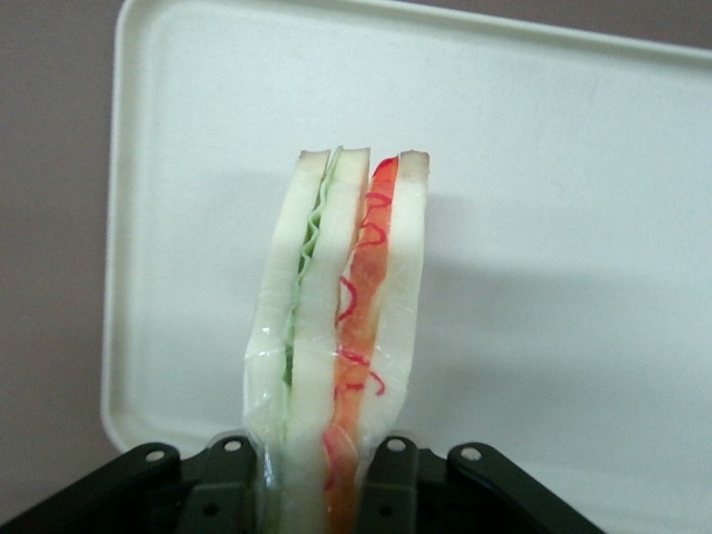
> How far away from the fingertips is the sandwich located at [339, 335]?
Around 5.5 centimetres, I'd say.
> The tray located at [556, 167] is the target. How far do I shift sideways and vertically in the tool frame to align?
Move 11.2 centimetres to the right and 9.5 centimetres up.
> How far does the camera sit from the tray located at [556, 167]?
Roughly 21.5 centimetres from the viewpoint.
